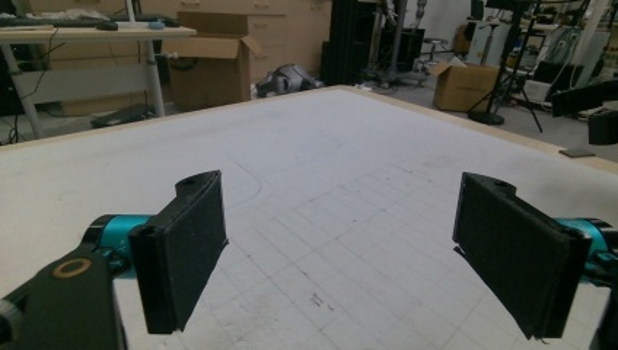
In this image, the depth of the spot at column 133, row 254 is roughly 0.06 meters.
The segment joining the spot at column 133, row 254 and the spot at column 419, row 41 has a length of 4.30 meters.
In camera coordinates, the spot at column 194, row 21 has a depth of 2.21 meters.
Along the camera's viewing axis, the spot at column 419, row 41 is 3.80 meters out.
The distance separating the spot at column 165, row 323 and the spot at column 194, row 21 is roughly 2.54 meters.
